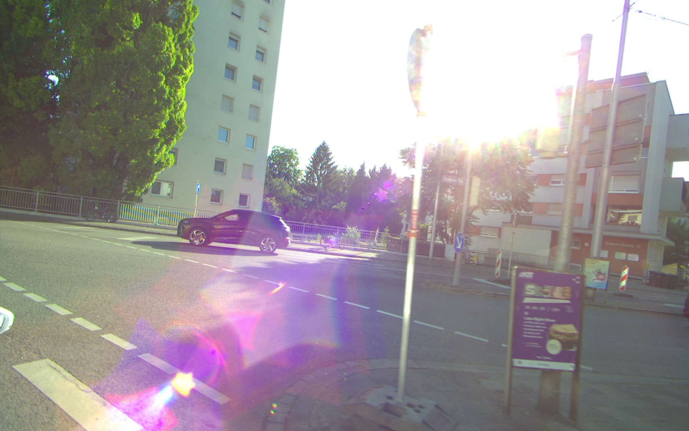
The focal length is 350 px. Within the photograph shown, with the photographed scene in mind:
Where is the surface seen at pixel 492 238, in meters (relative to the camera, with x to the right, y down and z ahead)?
(16.06, 1.42, 38.79)

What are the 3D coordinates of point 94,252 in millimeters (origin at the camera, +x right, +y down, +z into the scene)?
(-6235, 651, 8783)

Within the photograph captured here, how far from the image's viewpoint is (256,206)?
3509 cm

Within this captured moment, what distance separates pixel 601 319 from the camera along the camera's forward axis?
28.9 ft

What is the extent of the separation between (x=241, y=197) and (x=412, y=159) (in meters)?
17.4

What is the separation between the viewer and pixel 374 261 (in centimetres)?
1891

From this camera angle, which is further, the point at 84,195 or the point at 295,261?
the point at 84,195

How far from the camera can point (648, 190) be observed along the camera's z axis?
2902 centimetres

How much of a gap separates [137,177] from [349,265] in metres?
15.3

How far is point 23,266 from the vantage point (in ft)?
20.8

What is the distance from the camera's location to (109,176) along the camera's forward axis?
20.5m

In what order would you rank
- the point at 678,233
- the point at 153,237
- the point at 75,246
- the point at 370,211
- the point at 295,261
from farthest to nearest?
the point at 370,211 > the point at 678,233 > the point at 153,237 > the point at 295,261 > the point at 75,246

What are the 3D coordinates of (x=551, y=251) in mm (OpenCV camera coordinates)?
(20030, 2453, 34540)

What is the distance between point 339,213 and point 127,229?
53662 mm

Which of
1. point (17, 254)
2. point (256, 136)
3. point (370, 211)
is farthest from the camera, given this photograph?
point (370, 211)

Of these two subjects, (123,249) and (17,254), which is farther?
(123,249)

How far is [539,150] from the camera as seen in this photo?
336 cm

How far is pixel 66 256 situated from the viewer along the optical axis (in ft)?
25.6

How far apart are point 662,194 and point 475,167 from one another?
33.4 meters

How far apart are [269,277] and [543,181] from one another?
115ft

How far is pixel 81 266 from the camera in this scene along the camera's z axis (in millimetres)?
7019

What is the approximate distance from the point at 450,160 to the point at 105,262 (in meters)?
21.1

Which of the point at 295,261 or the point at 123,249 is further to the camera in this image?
the point at 295,261
